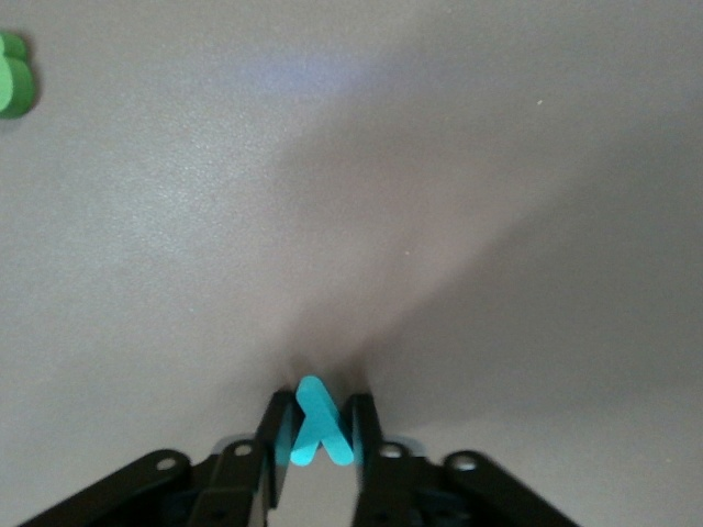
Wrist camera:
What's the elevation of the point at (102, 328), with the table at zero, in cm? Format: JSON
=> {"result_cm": 0.0}
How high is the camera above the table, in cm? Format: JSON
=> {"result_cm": 13.8}
